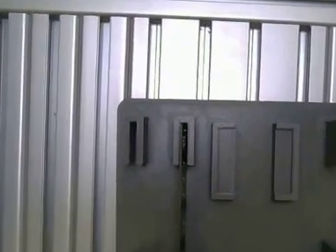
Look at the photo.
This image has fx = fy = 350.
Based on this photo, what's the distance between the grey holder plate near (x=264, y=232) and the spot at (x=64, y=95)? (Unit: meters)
0.190 m
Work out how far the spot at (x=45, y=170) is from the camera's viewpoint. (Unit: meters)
0.281 m
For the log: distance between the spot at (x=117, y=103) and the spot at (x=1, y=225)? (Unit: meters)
0.133 m
